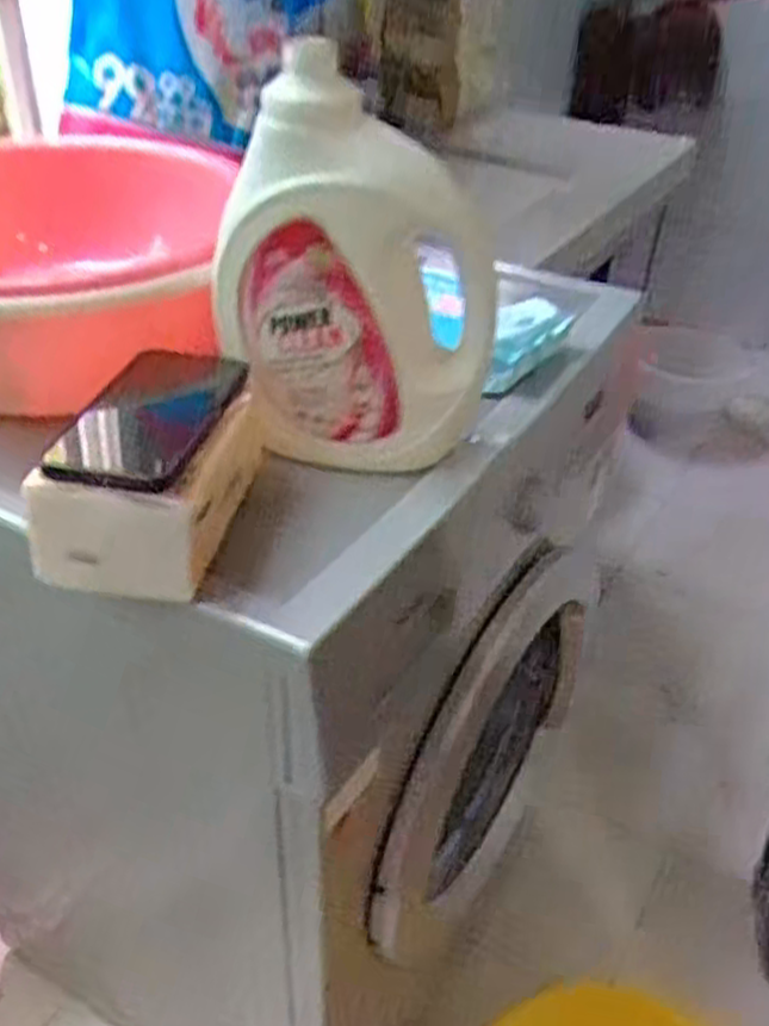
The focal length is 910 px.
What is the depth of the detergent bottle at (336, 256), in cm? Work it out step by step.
Edge pixels: (330, 39), (330, 468)
Physical size ≈ 27.8 cm
Size in the image = 468 − 39 = 429 px
Depth = focal length × physical size ÷ size in the image = 910 × 27.8 ÷ 429 = 59.0 cm
